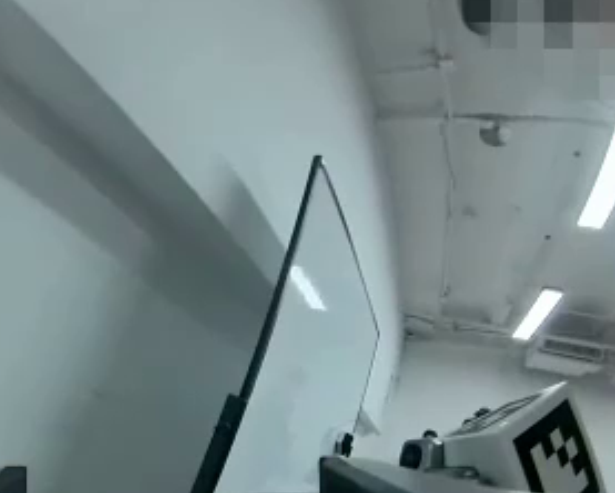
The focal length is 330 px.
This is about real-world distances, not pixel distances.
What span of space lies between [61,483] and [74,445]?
9.1 cm

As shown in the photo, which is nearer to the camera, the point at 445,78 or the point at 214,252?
the point at 214,252

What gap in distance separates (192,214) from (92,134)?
26.6 centimetres

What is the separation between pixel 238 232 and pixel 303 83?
2.304 feet

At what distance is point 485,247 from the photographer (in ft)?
10.742

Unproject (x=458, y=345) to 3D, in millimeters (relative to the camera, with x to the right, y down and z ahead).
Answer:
(2149, 1281, 4718)

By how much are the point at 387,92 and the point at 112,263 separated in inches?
85.11

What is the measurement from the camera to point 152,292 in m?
0.701

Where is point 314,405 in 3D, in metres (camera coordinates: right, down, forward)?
(0.039, 0.440, 0.906)

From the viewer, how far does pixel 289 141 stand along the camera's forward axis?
1.071 metres

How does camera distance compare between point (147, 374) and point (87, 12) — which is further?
point (147, 374)

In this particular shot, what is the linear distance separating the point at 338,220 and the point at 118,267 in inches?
24.60

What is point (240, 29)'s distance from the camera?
2.697ft

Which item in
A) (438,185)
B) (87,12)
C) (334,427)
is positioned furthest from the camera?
(438,185)

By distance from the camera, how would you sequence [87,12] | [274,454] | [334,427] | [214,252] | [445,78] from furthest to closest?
[445,78], [334,427], [214,252], [274,454], [87,12]

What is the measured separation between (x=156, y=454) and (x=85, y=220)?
0.631 m

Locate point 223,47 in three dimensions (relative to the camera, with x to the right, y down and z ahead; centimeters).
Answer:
(-16.6, -47.4, 74.4)

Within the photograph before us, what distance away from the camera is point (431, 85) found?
2155 millimetres

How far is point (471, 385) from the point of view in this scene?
174.07 inches

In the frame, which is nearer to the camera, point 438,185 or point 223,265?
point 223,265

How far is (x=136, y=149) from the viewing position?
1.770 ft

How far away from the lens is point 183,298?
0.802 metres

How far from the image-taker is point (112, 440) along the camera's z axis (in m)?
0.573
